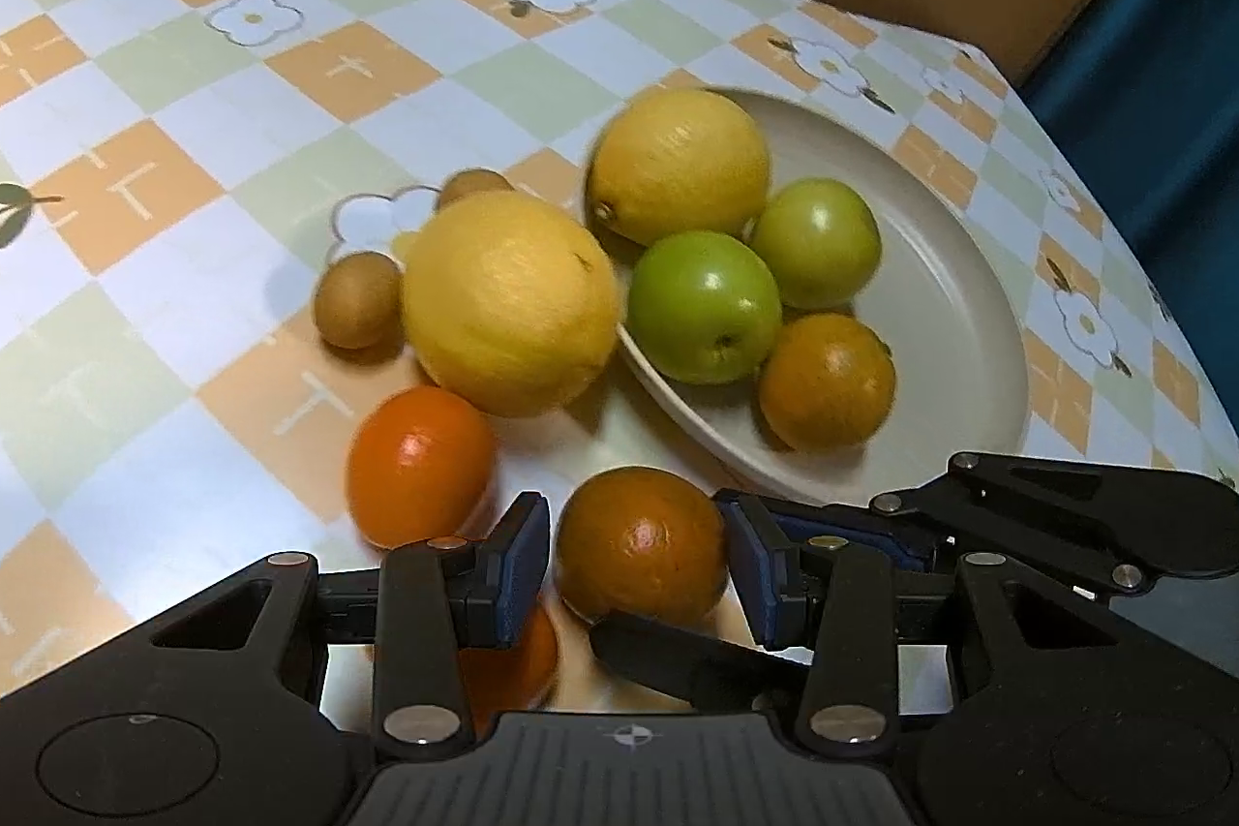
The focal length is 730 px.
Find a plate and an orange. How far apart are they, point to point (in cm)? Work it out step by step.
Plate: at (962, 287), depth ≈ 30.3 cm
Orange: at (640, 548), depth ≈ 14.7 cm
Difference across the image ≈ 16.2 cm
Depth difference = 30.3 - 14.7 = 15.6 cm
Straight-line distance = √(difference across the image² + depth difference²) = √(16.2² + 15.6²) = 22.5 cm
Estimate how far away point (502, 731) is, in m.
0.060
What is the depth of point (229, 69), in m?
0.243
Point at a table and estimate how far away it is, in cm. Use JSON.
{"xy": [120, 229], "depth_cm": 18.9}
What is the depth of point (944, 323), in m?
0.293
